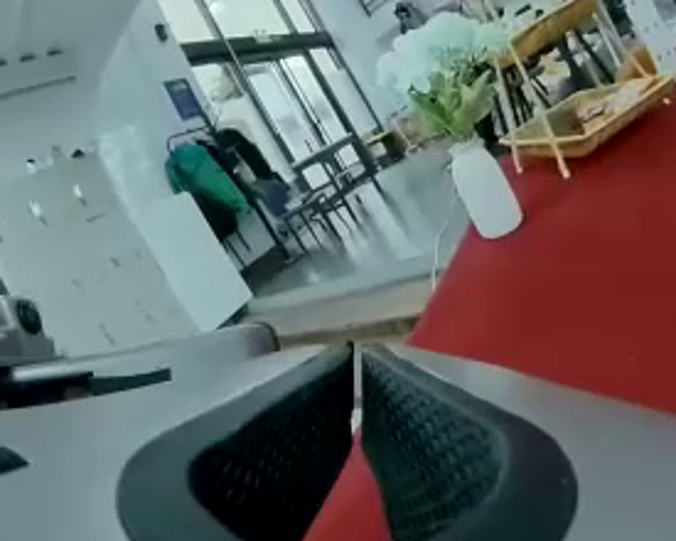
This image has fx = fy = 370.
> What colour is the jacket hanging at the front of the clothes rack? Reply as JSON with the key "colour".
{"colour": "green"}
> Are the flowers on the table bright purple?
No, the flowers are pale, close to white, with green leaves.
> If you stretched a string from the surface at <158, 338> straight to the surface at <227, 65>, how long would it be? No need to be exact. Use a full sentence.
A straight line from the surface at <158, 338> to the surface at <227, 65> would be 3.3 m long.
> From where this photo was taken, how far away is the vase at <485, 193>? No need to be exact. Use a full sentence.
The picture puts the vase at <485, 193> at a depth of 0.4 m.
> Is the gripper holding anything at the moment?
No, the gripper does not appear to be holding anything.
